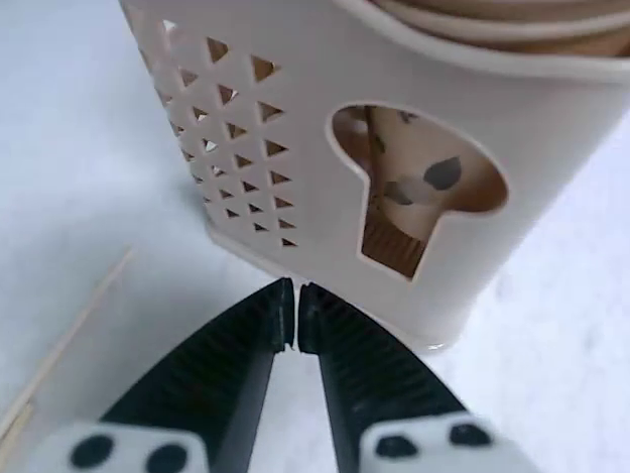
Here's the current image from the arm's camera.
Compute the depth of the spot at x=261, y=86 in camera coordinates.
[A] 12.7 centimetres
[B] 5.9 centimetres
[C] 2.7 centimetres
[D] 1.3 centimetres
[A] 12.7 centimetres
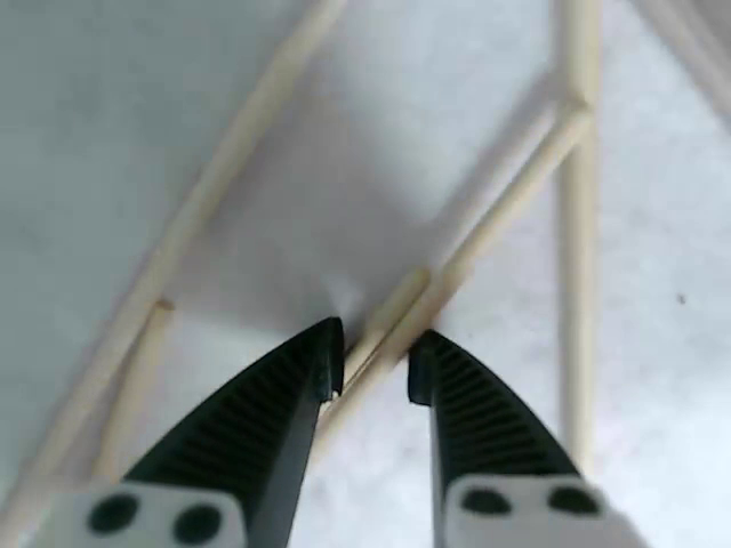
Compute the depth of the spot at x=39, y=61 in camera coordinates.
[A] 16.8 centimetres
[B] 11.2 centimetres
[B] 11.2 centimetres
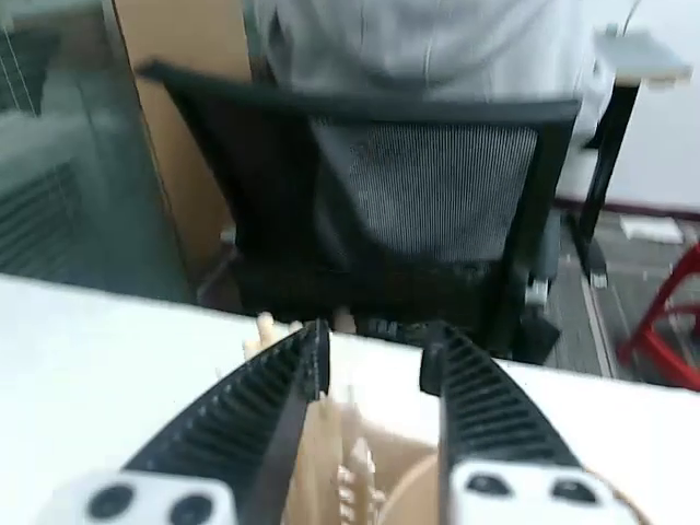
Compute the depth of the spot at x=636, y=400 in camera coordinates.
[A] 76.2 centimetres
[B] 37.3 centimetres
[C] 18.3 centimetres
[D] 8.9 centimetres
[B] 37.3 centimetres
